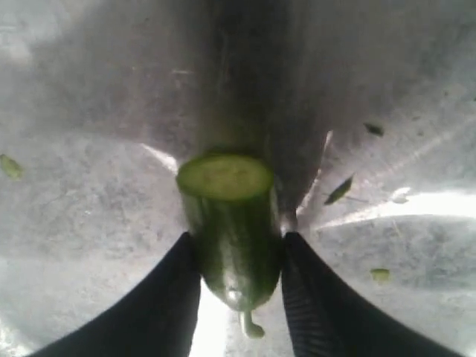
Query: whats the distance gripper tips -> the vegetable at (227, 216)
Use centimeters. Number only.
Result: 3.2
